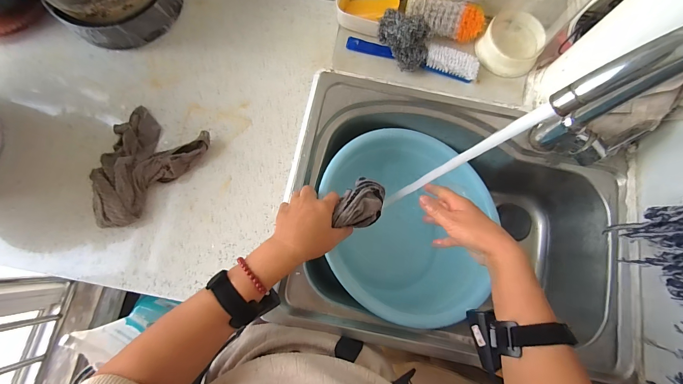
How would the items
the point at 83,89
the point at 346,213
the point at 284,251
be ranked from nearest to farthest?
the point at 284,251, the point at 346,213, the point at 83,89

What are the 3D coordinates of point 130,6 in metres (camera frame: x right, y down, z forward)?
(-0.335, -0.295, 0.493)

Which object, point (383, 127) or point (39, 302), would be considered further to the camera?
point (39, 302)

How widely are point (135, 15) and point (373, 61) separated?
40.4 centimetres

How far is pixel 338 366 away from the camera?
36.1cm

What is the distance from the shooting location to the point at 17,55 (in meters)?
0.545

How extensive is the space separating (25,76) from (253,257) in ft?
1.821

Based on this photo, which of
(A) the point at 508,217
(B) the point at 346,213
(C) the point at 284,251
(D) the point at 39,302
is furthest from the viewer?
(D) the point at 39,302

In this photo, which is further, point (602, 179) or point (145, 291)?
point (602, 179)

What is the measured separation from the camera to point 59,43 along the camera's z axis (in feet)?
1.807

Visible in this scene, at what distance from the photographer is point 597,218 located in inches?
21.33

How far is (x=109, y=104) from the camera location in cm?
53.5

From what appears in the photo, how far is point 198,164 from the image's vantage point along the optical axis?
51.3 centimetres

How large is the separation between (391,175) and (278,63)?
0.307m

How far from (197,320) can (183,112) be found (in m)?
0.360

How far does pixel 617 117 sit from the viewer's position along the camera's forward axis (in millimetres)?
504

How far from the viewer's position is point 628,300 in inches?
19.11

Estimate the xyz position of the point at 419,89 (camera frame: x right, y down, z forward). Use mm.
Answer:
(137, -180, 548)

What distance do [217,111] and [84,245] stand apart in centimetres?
29.5

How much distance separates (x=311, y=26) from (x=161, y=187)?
38.5 centimetres

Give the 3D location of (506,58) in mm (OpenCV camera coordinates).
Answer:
(287, -232, 541)

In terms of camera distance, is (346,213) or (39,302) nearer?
(346,213)

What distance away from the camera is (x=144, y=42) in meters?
0.543
